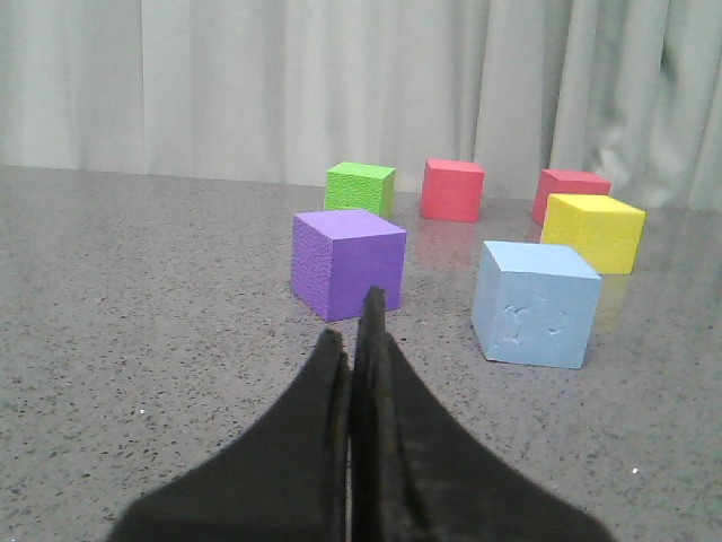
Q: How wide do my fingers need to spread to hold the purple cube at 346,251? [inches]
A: Close to 3.2 in.
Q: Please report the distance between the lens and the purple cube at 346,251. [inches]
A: Around 14.2 in.
